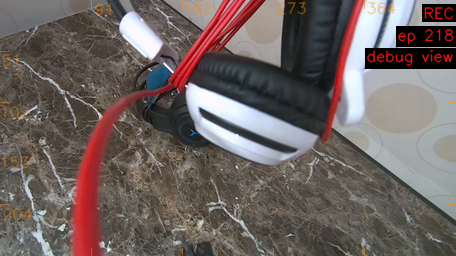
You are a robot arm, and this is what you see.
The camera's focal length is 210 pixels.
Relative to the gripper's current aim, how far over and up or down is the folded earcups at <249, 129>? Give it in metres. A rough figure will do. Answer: Aligning the claw with the folded earcups at <249, 129> in the gripper's own frame takes 0.03 m right and 0.03 m up.
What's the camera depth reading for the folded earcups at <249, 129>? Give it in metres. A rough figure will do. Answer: Relative to the camera, the folded earcups at <249, 129> sit at a depth of 0.13 m.
